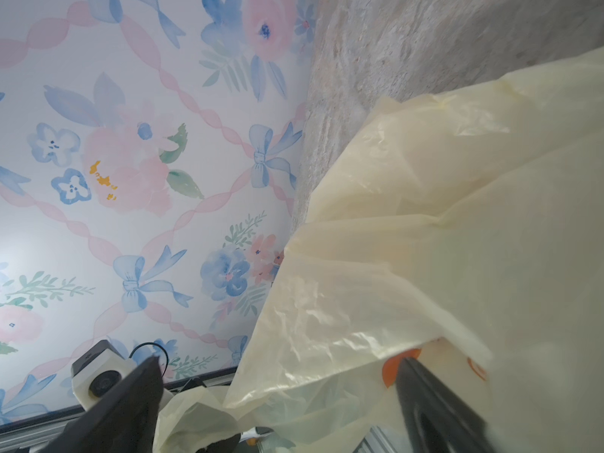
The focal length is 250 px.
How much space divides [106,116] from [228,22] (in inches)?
11.95

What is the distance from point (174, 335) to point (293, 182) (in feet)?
1.627

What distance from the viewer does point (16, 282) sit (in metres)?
0.444

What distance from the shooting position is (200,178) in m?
0.567

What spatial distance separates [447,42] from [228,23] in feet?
1.425

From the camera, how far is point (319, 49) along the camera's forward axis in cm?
52.1

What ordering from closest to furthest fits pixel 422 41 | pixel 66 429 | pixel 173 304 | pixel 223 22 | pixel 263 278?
pixel 66 429 → pixel 422 41 → pixel 223 22 → pixel 173 304 → pixel 263 278

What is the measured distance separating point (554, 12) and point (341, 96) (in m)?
0.280

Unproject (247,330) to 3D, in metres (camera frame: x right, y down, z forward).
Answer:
(-0.171, 0.298, 0.763)

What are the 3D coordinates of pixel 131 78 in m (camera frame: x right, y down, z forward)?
(-0.326, -0.265, 0.458)

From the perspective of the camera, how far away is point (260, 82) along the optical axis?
581 millimetres

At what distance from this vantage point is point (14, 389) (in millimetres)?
504

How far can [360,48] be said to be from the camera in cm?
42.1

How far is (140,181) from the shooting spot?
50.5 centimetres

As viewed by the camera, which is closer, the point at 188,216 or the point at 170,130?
the point at 170,130

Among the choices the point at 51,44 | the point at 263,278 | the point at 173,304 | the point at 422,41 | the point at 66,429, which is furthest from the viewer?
the point at 263,278

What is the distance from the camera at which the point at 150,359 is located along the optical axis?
0.271 ft

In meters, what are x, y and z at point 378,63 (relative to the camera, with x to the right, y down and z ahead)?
(0.111, -0.226, 0.389)

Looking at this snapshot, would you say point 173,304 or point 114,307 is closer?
point 114,307

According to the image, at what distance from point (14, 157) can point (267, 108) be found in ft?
1.600

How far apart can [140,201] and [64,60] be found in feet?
0.834

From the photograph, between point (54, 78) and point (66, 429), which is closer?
point (66, 429)

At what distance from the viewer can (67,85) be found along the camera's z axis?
0.413 metres
